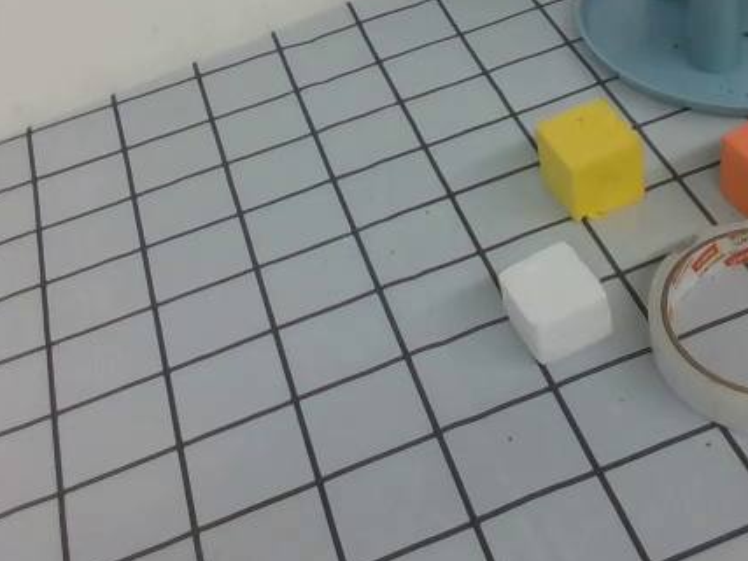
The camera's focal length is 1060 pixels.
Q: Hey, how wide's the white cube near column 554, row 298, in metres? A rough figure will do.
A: 0.04
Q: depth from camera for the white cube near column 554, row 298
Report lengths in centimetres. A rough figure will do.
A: 41
